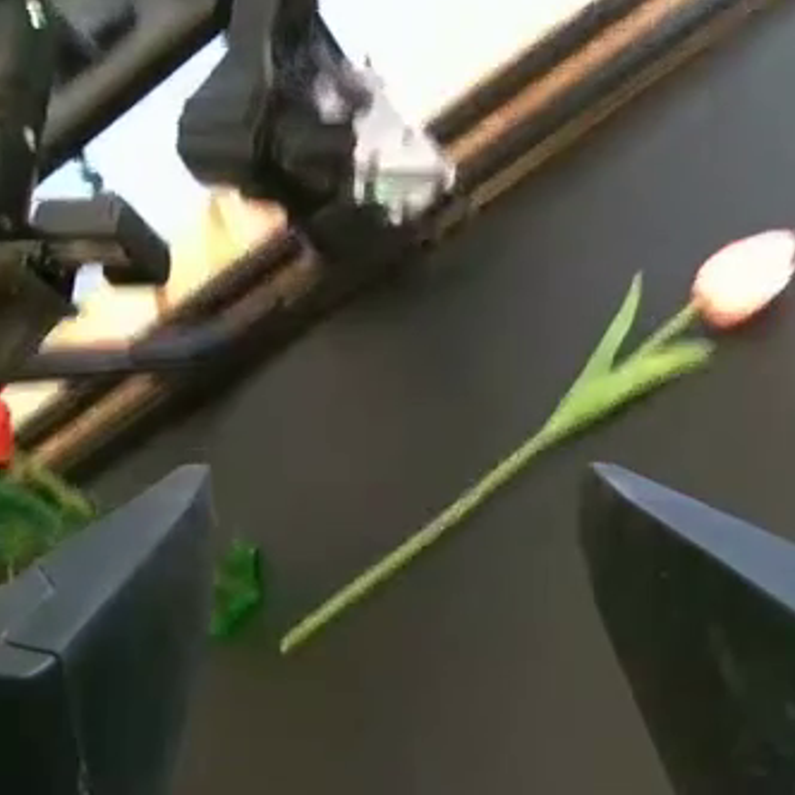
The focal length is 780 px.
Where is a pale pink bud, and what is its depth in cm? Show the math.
Position in the image: (743, 278)
Edge pixels: (730, 246), (768, 303)
Apparent size = √((768 − 730)² + (303 − 246)²) = 69 px
Actual size ≈ 3.5 cm
Depth = focal length × actual size ÷ apparent size = 780 × 3.5 ÷ 69 = 39.6 cm
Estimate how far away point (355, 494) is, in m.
0.471
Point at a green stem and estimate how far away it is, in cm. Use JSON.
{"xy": [535, 446], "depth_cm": 42.3}
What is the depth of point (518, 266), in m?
0.491
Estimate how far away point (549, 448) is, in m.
0.425
